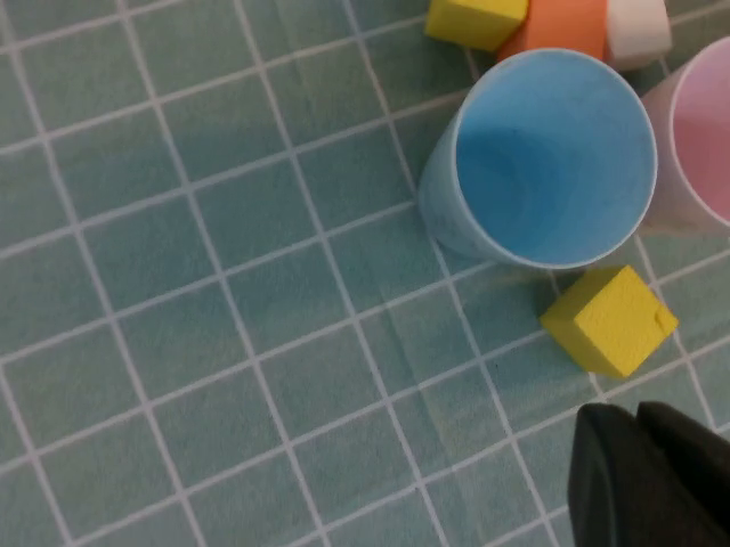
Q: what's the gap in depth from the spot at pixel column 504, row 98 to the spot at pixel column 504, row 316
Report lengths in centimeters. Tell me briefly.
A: Estimated 4.4 cm.
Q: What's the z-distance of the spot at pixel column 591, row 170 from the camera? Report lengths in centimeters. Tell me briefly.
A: Roughly 28.9 cm.
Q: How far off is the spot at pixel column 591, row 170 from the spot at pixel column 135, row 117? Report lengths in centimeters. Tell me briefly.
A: Just about 20.1 cm.
